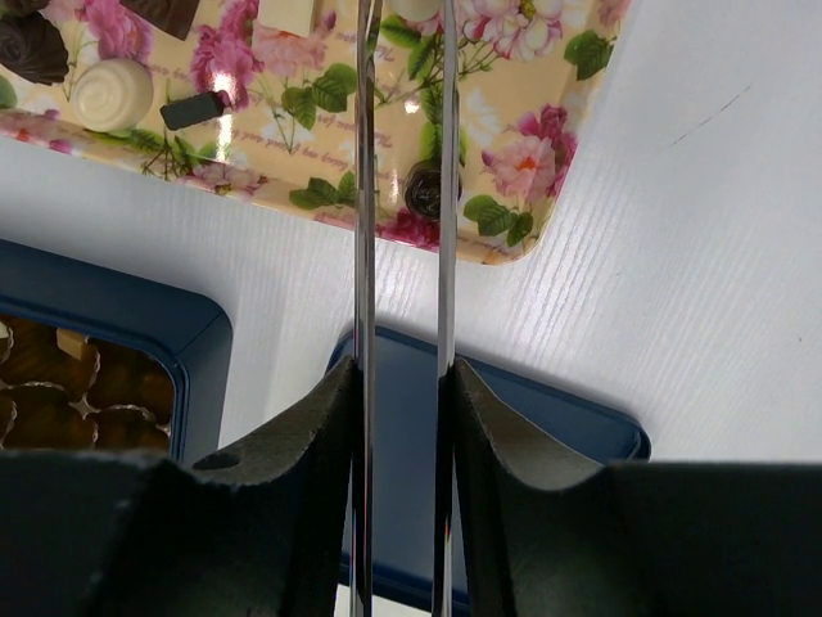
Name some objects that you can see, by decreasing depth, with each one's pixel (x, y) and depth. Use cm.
1. dark blue lid: [406, 366]; 27.3 cm
2. dark blue box: [186, 333]; 23.5 cm
3. dark chocolate candy: [421, 196]; 23.0 cm
4. dark chocolate candy: [203, 107]; 22.0 cm
5. white chocolate candy: [113, 94]; 21.5 cm
6. floral tray: [531, 71]; 21.3 cm
7. dark chocolate candy: [31, 46]; 20.9 cm

